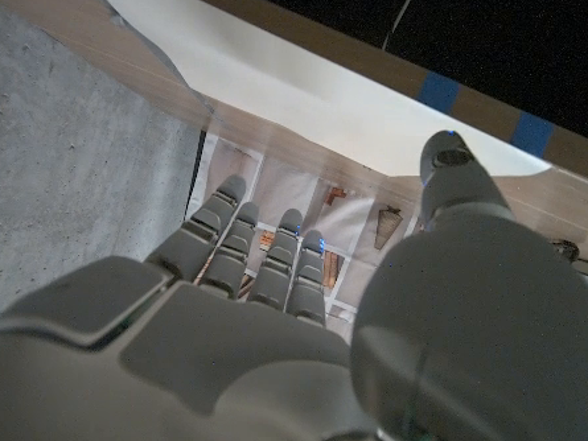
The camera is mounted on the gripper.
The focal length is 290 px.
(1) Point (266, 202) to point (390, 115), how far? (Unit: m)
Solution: Roughly 0.743 m in a straight line.
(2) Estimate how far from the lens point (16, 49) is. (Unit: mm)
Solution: Roughly 376 mm.
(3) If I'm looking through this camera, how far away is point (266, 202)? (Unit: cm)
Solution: I'd say 95.7 cm.
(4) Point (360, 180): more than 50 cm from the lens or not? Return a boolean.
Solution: true
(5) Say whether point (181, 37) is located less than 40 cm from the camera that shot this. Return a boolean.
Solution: true
